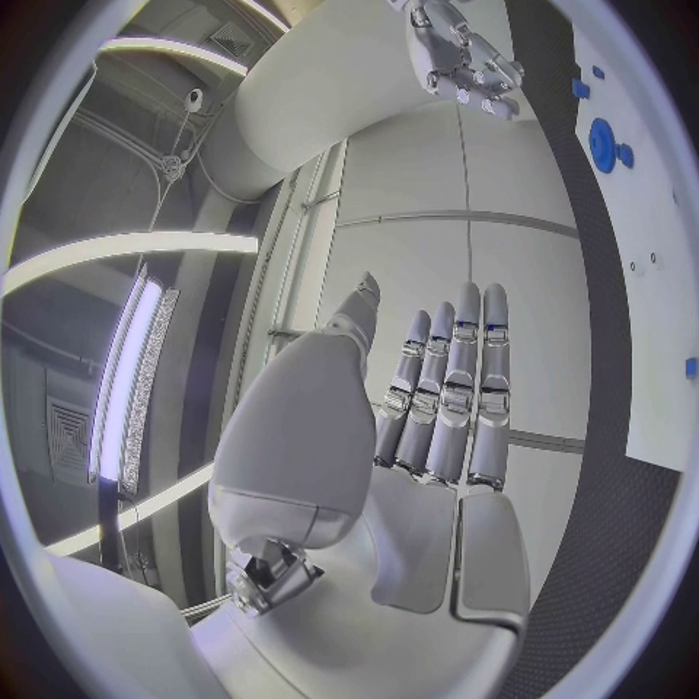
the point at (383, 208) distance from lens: 42.5 in.
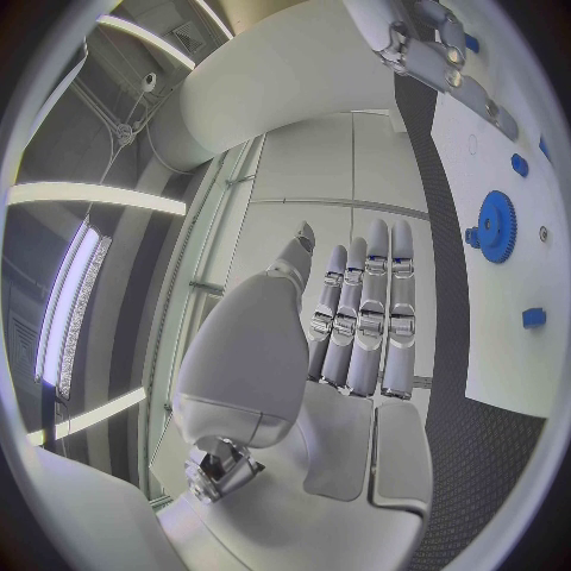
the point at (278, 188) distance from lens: 47.4 in.
